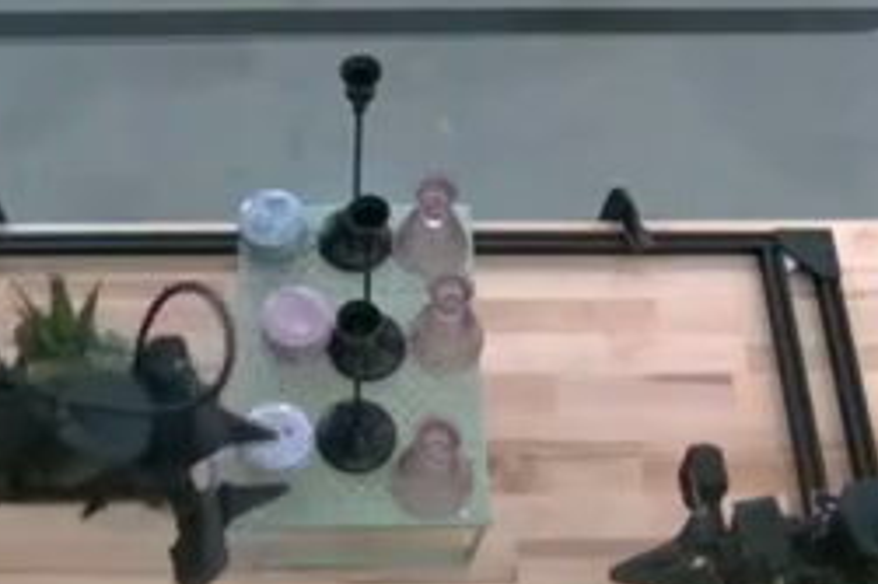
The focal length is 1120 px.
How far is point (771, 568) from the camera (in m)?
0.792
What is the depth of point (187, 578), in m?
0.753
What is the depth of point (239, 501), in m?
0.790
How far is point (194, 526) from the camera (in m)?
0.750
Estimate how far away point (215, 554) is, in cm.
74.2
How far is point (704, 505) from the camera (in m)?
0.895
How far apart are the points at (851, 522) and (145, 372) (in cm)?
50.5
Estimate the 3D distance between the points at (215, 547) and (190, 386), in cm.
10.9
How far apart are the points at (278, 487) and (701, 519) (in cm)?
33.4
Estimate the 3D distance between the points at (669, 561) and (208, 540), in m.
0.374
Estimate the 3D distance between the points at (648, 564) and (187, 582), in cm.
36.6
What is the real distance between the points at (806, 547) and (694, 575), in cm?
8.6
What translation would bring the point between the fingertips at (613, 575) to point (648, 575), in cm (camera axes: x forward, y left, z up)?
-1.3, -2.4, 0.2
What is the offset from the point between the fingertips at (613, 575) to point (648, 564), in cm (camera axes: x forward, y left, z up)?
-0.6, -2.6, 0.9
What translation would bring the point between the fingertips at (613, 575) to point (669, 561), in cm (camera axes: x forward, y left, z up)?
-0.2, -4.4, 1.1
